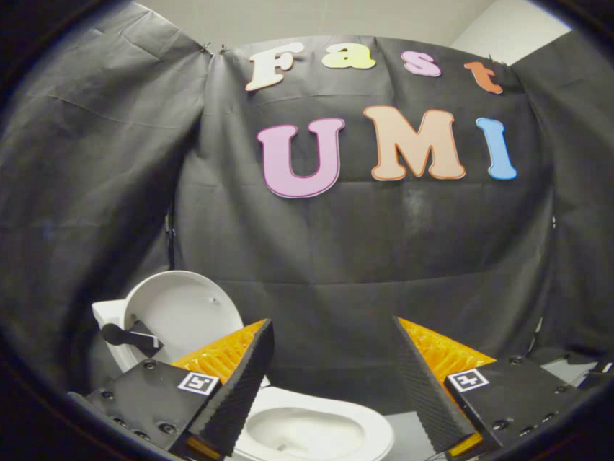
**Question:** Give me the range from the camera to pixel (226, 101).
(a) 1646 mm
(b) 188 mm
(c) 798 mm
(d) 387 mm
**Answer:** c

**Question:** Between pixel (217, 193) and pixel (459, 284), which is at greater depth?
(a) pixel (459, 284)
(b) pixel (217, 193)
**Answer:** b

**Question:** Checking: how far is pixel (226, 101) from pixel (472, 289)?
(a) 348 mm
(b) 533 mm
(c) 1248 mm
(d) 816 mm
**Answer:** c

**Question:** I'd like the distance from the camera to pixel (277, 279).
(a) 726 mm
(b) 2562 mm
(c) 1364 mm
**Answer:** a

**Question:** what depth is pixel (300, 229) at
(a) 466 mm
(b) 727 mm
**Answer:** b

**Question:** What is the Euclidean distance between pixel (406, 209) and pixel (217, 193)?
(a) 347 mm
(b) 624 mm
**Answer:** b

**Question:** For this image, determine the depth of pixel (472, 289).
(a) 222 mm
(b) 376 mm
(c) 639 mm
(d) 1085 mm
**Answer:** c

